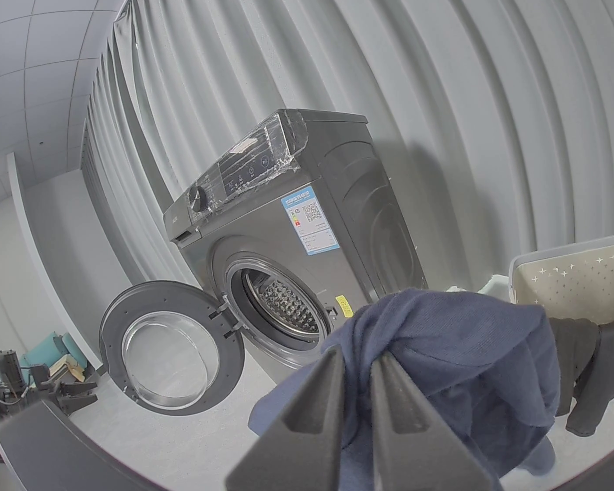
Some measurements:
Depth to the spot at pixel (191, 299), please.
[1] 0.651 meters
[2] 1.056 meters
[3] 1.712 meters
[1]
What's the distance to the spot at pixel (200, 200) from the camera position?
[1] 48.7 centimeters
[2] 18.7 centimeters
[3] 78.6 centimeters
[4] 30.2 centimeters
[1]
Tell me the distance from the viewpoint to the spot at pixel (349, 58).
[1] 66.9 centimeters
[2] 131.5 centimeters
[1]
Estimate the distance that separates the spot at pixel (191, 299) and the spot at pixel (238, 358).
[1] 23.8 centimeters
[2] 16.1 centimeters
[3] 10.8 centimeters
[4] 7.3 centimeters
[1]
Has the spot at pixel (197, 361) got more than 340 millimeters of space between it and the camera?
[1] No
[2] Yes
[2]
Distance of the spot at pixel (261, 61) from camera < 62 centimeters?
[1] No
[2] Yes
[1]
